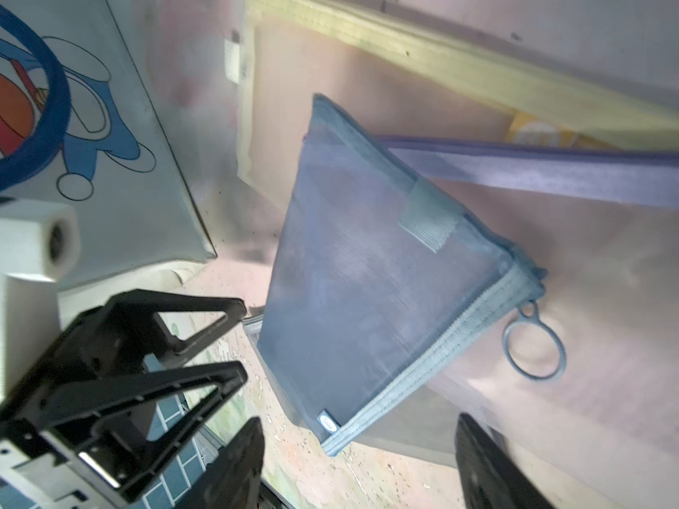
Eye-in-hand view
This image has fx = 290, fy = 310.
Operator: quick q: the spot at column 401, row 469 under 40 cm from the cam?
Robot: yes
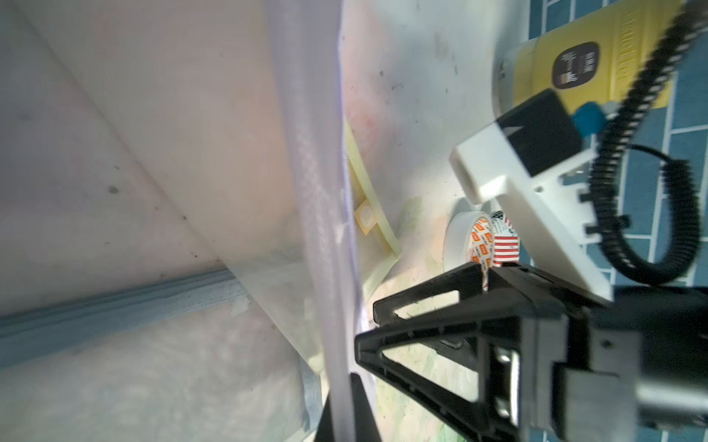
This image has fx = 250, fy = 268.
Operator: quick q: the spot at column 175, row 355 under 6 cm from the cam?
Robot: no
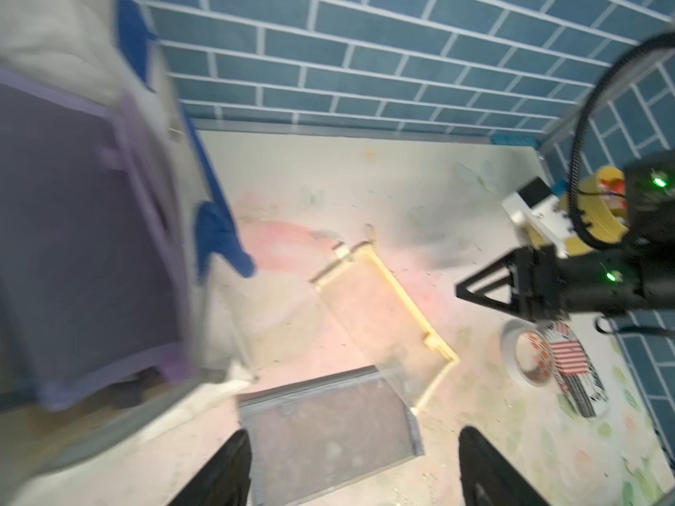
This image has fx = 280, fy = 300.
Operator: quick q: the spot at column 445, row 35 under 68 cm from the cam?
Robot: yes
